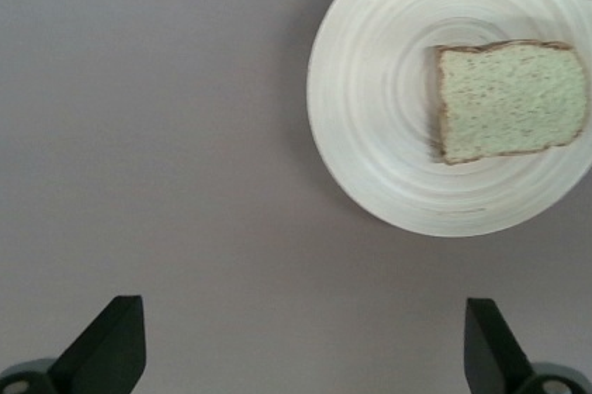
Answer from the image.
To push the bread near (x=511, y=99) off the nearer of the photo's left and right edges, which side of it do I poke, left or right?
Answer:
left
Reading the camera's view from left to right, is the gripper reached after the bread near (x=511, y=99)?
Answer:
no
